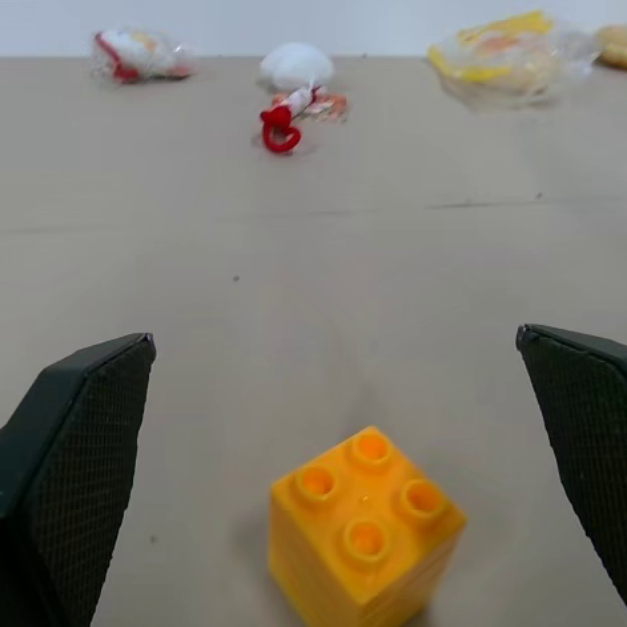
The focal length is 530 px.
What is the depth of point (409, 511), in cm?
11.7
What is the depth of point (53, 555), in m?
0.06
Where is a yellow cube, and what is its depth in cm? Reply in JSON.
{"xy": [365, 531], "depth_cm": 11.7}
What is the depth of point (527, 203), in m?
0.34
